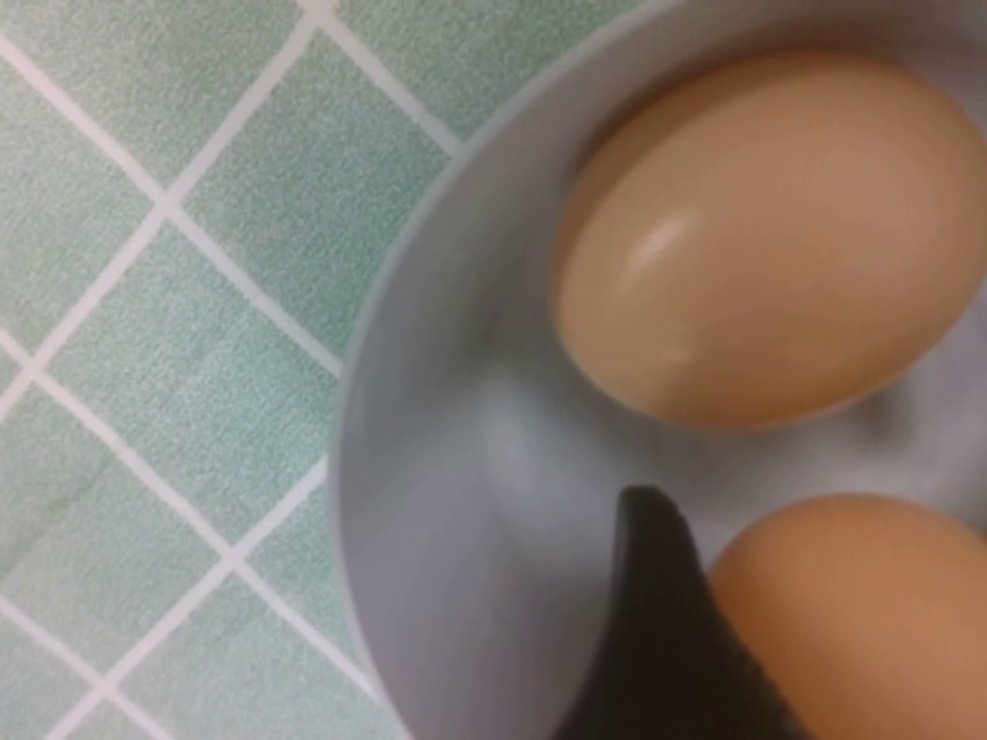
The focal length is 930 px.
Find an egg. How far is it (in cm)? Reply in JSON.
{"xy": [773, 238], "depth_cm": 10.1}
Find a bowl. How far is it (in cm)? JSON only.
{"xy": [481, 466], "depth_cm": 14.9}
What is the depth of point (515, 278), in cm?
13.5
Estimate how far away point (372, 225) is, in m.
0.153
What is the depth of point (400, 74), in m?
0.146
